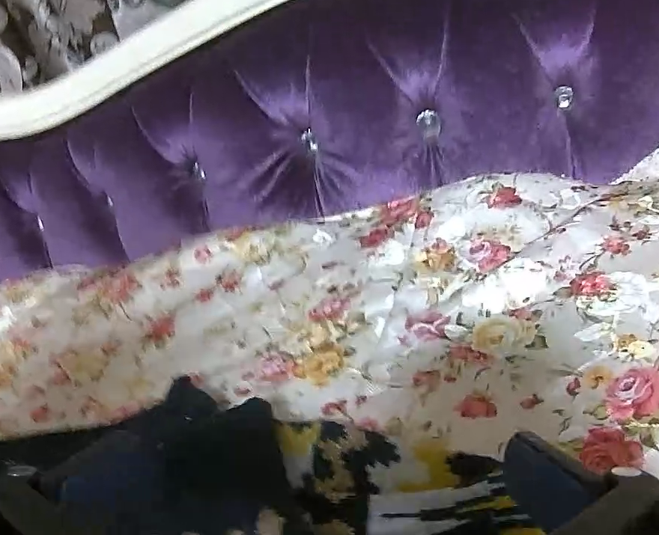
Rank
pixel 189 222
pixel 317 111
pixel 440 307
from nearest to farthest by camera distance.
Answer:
pixel 440 307, pixel 317 111, pixel 189 222

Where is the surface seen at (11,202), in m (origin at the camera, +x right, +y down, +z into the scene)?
(-0.313, -0.070, 0.487)

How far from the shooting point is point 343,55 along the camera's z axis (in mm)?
360

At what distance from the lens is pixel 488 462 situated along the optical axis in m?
0.173

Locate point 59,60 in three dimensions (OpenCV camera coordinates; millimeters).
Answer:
(-265, -209, 482)

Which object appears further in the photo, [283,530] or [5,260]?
[5,260]

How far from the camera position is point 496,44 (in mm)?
332

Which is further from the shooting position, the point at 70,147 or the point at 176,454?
the point at 70,147

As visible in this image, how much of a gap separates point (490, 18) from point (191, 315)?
268 millimetres

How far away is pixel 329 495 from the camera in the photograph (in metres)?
0.180

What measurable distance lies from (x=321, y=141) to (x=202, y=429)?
23.6cm

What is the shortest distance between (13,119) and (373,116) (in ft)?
1.175

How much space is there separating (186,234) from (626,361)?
0.342 metres

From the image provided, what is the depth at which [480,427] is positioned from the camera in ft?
0.650

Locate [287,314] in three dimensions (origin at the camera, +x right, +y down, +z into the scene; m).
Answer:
(-0.023, 0.026, 0.305)

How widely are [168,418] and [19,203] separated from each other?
1.209 ft

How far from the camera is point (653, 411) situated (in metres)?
0.174

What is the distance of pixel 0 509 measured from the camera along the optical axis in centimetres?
7.0

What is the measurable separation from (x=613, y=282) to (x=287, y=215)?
237 millimetres

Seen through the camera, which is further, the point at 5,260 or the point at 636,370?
the point at 5,260

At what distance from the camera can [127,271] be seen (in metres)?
0.396

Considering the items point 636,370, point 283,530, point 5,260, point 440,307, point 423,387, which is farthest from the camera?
point 5,260

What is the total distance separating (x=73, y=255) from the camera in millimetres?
491
